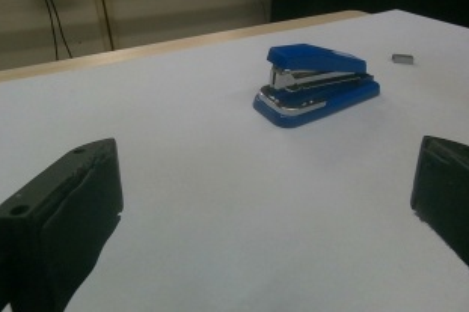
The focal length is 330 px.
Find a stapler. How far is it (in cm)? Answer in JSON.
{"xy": [321, 82], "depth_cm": 31.1}
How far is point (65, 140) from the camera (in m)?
0.27
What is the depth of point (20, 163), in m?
0.25
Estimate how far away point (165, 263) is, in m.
0.18
